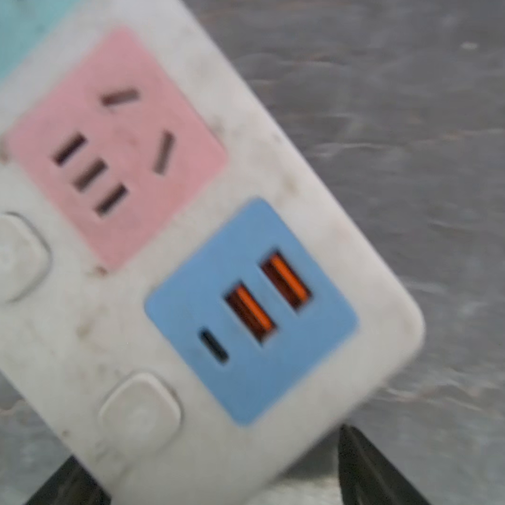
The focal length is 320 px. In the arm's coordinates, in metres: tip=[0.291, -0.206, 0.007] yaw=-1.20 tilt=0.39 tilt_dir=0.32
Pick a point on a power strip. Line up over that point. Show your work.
Power strip: at (31, 118)
Where the gripper would land: (225, 442)
Offset right in the picture: about -0.040 m
Offset up in the picture: about 0.081 m
Picture right, in the arm's axes = (cos(yaw), sin(yaw)) = (cos(-1.20), sin(-1.20)) = (0.362, -0.932)
Picture up, in the arm's axes = (-sin(yaw), cos(yaw)) = (0.932, 0.362)
Move = offset right * picture right + offset up * picture up = -0.040 * (0.362, -0.932) + 0.081 * (0.932, 0.362) = (0.061, 0.067) m
Target = tip + move = (0.291, -0.206) + (0.061, 0.067) = (0.352, -0.139) m
Distance to move = sqrt(0.061^2 + 0.067^2) = 0.091 m
Already lined up (within 0.02 m)? 0.091 >= 0.02, so no
